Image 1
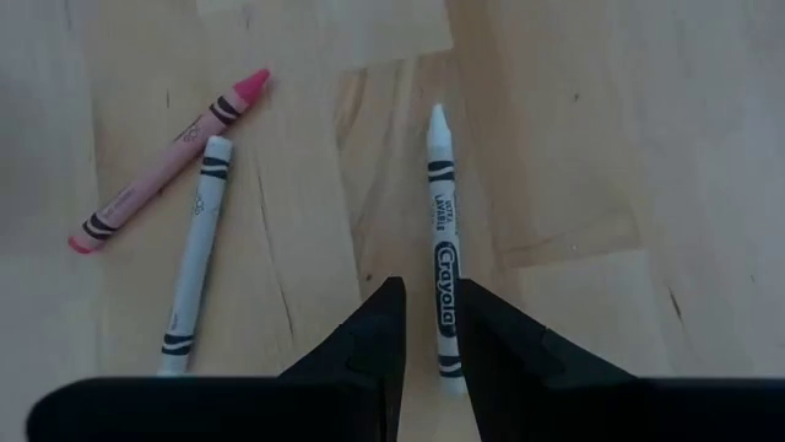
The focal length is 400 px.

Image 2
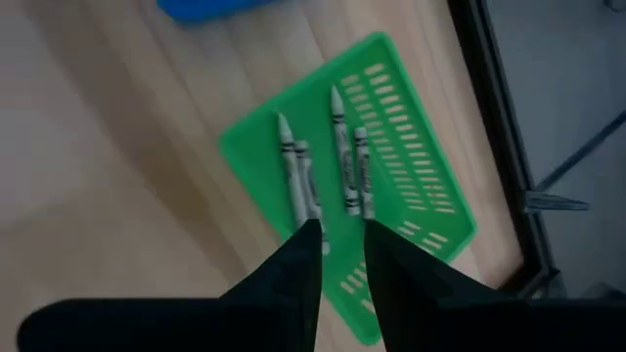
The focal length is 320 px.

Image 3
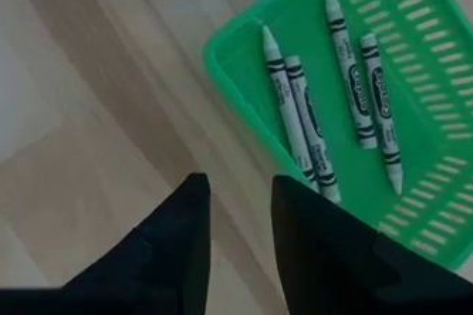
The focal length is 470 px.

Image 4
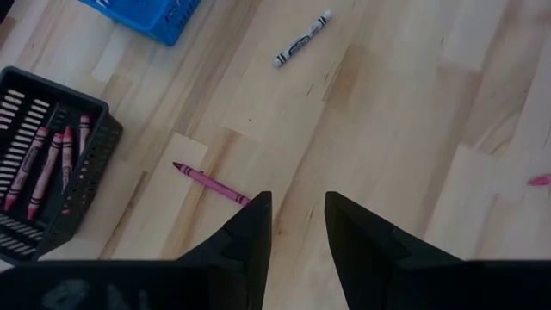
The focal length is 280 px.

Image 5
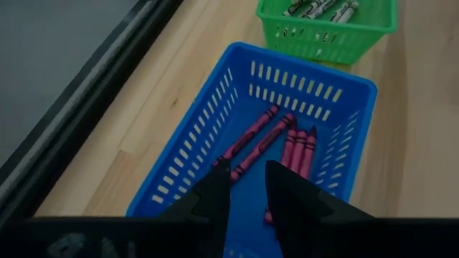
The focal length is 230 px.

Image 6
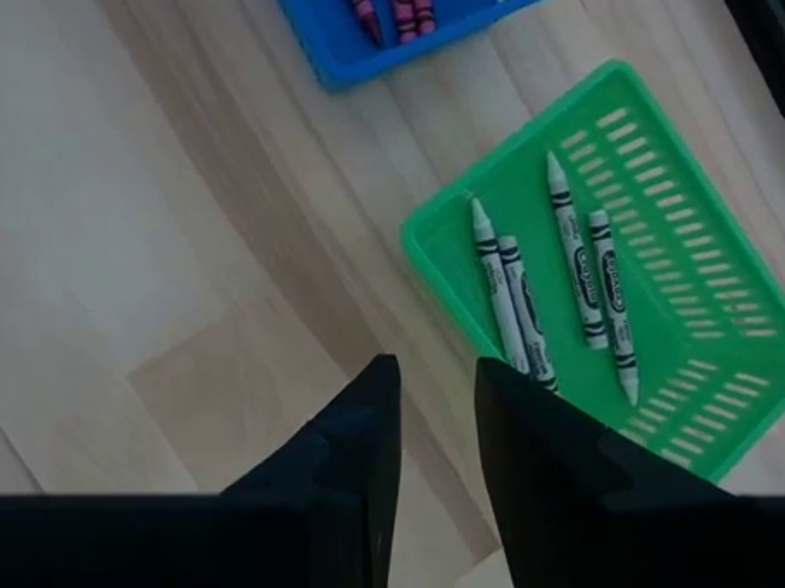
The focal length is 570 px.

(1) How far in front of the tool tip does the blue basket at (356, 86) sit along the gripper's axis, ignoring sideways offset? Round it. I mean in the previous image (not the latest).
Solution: Around 3 in forward.
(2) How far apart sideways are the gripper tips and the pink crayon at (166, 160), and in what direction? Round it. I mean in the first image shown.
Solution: 4 in left.
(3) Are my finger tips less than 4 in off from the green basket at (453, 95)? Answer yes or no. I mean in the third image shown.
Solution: No
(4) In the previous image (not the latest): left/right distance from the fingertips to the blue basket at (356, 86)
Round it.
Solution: Looks like 3 in right.
